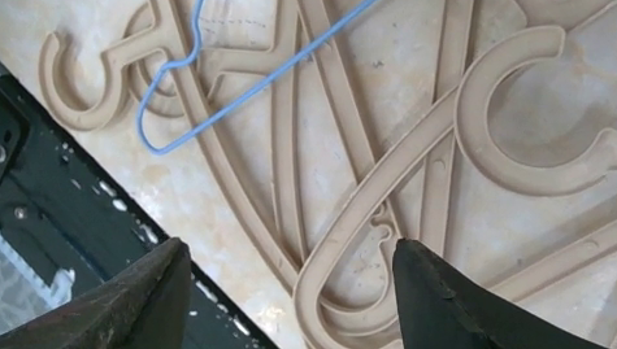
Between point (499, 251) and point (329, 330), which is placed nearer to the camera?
point (499, 251)

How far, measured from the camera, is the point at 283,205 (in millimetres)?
349

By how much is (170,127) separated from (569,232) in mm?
251

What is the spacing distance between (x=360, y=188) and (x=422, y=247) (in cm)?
17.8

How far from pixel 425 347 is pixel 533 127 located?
20.0cm

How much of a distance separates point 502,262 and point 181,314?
0.214 metres

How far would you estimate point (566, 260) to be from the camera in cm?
28.7

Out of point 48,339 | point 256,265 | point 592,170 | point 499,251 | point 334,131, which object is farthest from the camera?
point 256,265

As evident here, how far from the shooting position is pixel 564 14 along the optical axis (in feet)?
0.851

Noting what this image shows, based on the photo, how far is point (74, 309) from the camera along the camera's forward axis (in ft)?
0.314

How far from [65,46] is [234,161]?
15.5 centimetres

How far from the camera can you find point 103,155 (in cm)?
40.8

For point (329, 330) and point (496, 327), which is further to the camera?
point (329, 330)

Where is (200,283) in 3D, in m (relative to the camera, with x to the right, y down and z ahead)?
(-0.076, 0.076, 0.394)

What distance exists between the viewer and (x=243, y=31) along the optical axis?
1.117 ft

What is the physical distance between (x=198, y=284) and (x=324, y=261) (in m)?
0.109

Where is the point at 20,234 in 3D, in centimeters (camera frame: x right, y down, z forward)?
(-23.4, 4.8, 45.3)

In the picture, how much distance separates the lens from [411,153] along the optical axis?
30.1 centimetres

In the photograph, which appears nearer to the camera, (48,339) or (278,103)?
(48,339)

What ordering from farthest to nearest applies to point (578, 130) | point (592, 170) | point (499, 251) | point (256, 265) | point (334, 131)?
point (256, 265)
point (334, 131)
point (499, 251)
point (578, 130)
point (592, 170)

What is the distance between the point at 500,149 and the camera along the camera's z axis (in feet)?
0.876

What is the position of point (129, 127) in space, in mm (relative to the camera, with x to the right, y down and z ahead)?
(-125, -33, 393)

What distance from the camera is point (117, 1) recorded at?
0.375 m
